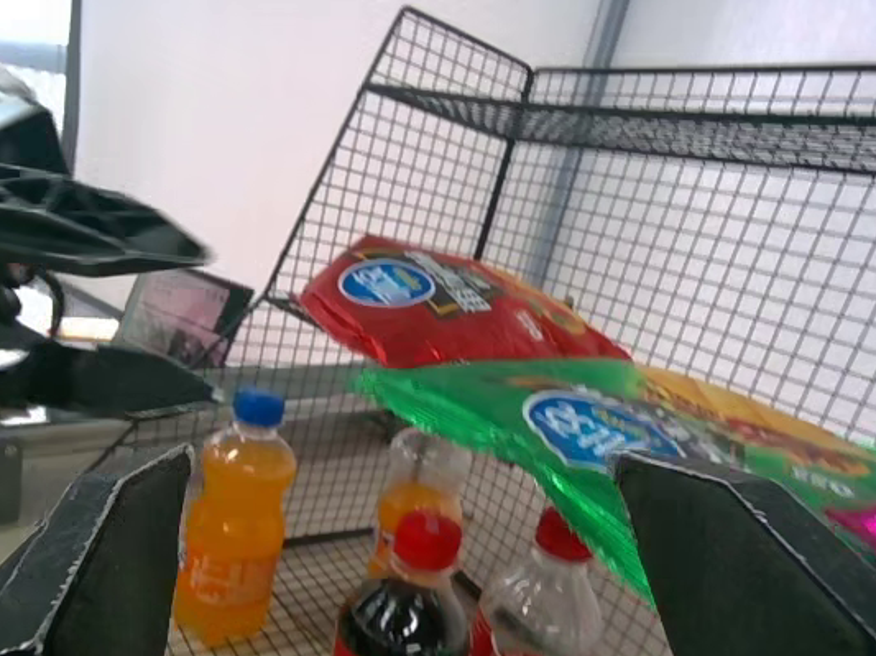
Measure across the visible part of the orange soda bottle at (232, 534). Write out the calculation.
Physical size ≈ 15.7 cm
Edges: (214, 645), (256, 390)
Apparent size = √((256 − 214)² + (645 − 390)²) = 258 px
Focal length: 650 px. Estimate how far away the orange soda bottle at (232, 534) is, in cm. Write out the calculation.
Depth = focal length × physical size ÷ apparent size = 650 × 15.7 ÷ 258 = 39.6 cm
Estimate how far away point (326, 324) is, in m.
0.33
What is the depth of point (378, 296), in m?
0.34
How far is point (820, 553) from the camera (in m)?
0.07
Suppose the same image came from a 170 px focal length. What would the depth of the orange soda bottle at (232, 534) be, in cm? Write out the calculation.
Depth = focal length × physical size ÷ apparent size = 170 × 15.7 ÷ 258 = 10.3 cm
